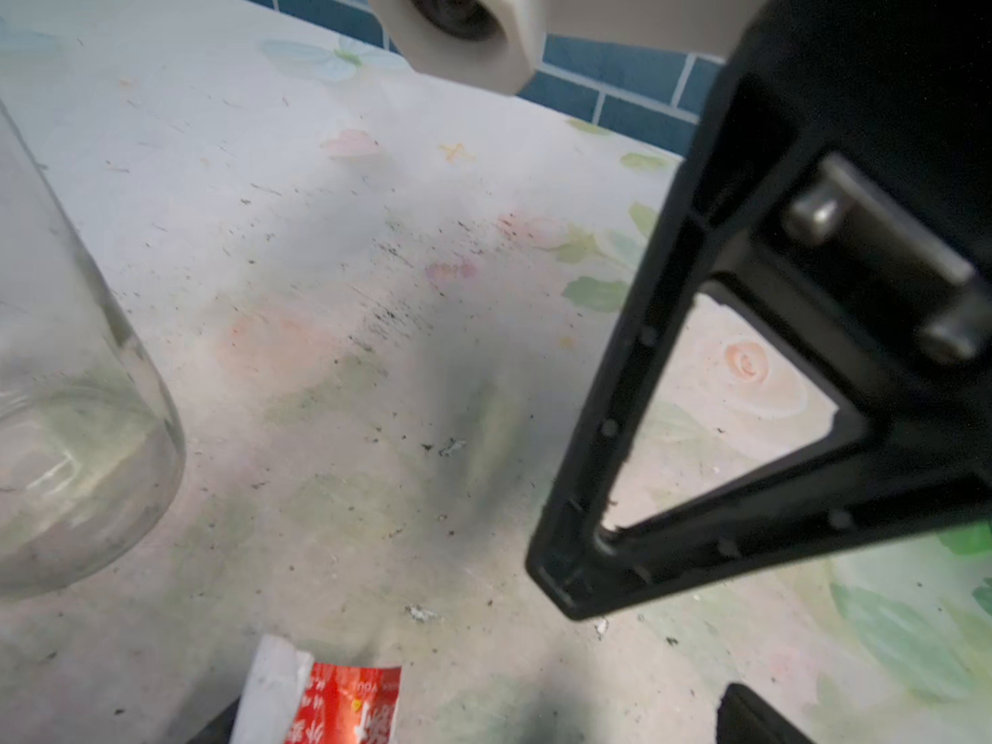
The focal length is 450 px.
In this image, is the red label at x=340, y=734 less than 0.019 meters from the tips of the fingers? (Y/N)
=> N
